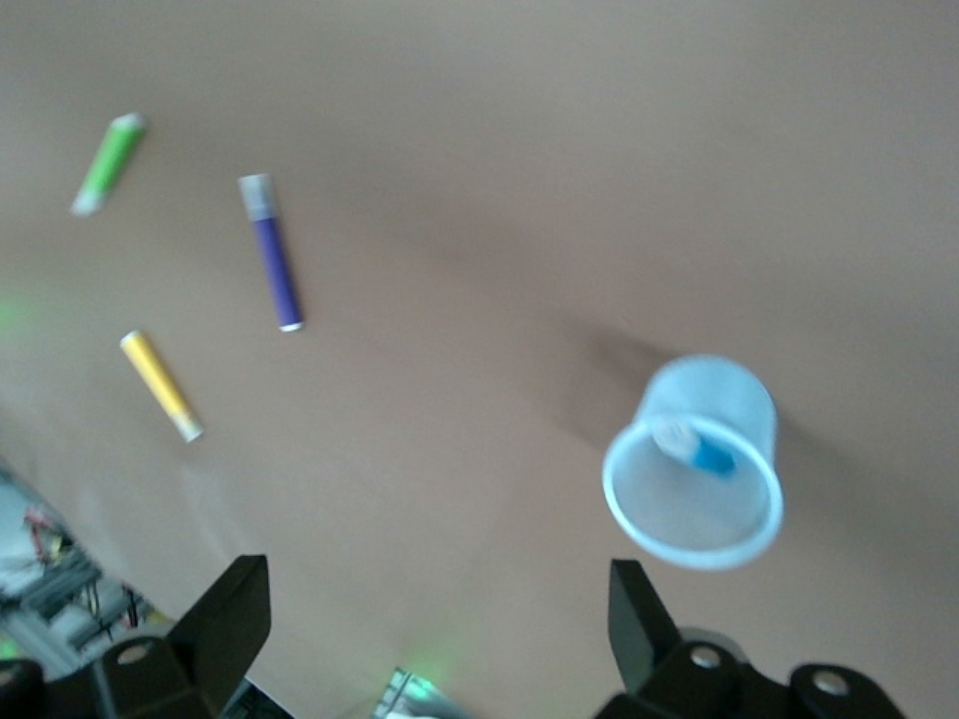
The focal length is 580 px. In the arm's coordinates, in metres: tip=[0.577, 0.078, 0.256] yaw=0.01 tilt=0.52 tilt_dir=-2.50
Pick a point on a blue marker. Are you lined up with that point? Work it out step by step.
Blue marker: pixel (255, 186)
Where the gripper would land: (626, 308)
Offset right in the image ≈ -0.302 m
Offset up in the image ≈ 0.066 m
Image right, in the arm's axes = (cos(yaw), sin(yaw)) = (cos(0.01), sin(0.01)) = (1.000, 0.010)
Image up, in the arm's axes = (-sin(yaw), cos(yaw)) = (-0.010, 1.000)
Move = offset right × image right + offset up × image up = -0.302 × (1.000, 0.010) + 0.066 × (-0.010, 1.000) = (-0.303, 0.063) m
New position = tip + move = (0.577, 0.078) + (-0.303, 0.063) = (0.274, 0.141) m
Distance to move = √((-0.303)² + 0.063²) = 0.309 m
Lined up (within 0.02 m)? 0.309 ≥ 0.02, so no
